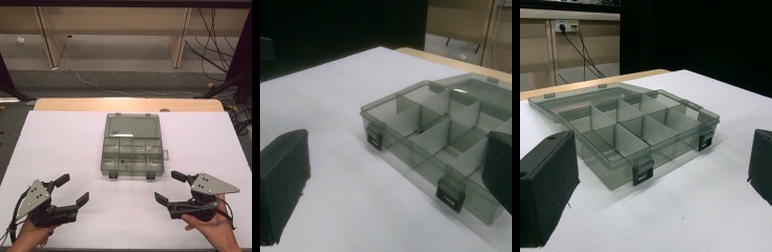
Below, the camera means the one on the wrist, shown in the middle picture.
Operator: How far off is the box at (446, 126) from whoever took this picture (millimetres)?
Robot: 269
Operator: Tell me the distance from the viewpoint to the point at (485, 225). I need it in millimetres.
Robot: 203
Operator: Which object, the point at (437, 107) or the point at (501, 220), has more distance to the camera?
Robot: point at (437, 107)
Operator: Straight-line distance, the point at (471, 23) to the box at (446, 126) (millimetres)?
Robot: 1655
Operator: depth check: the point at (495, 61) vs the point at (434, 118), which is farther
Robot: point at (495, 61)
